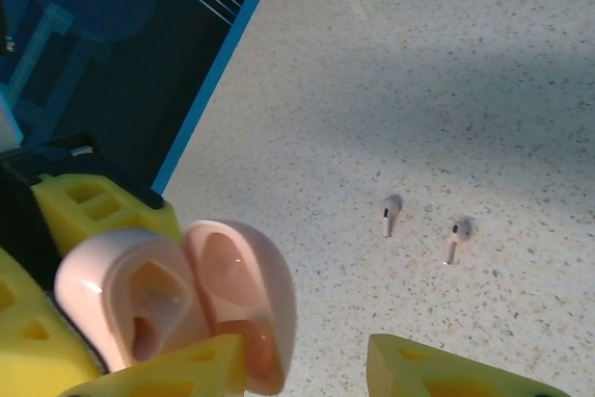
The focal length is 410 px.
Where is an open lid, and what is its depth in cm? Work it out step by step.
Position in the image: (241, 293)
Edge pixels: (222, 220), (280, 392)
Apparent size = √((280 - 222)² + (392 - 220)²) = 182 px
Real size ≈ 4.2 cm
Distance = focal length × real size / apparent size = 410 × 4.2 / 182 = 9.5 cm
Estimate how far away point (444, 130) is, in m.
0.337
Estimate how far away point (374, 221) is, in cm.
35.3
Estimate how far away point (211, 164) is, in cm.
58.6
